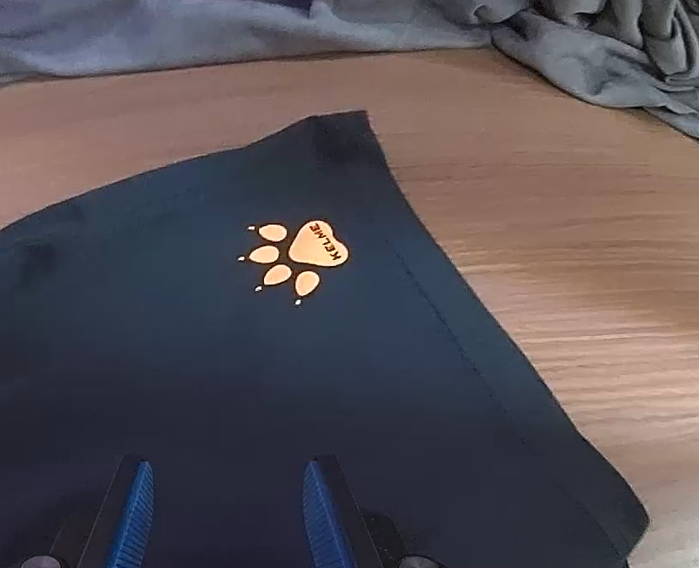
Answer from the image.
How far is the dark navy pants at <187, 405> from where the picture was taken? A rough figure will do. Write numbers in words.
six inches

From where the camera stands, is the surface at <10, 375> or the surface at <265, 170> closer?
the surface at <10, 375>

Estimate the camera's range to the surface at <450, 128>. A rough figure will do. Write numbers in words.
eleven inches

Estimate depth: the surface at <293, 474>. A rough figure will do. Write numbers in words.
six inches

Looking at this photo, what's the depth of the surface at <666, 414>? A rough figure will do. Write numbers in words.
seven inches

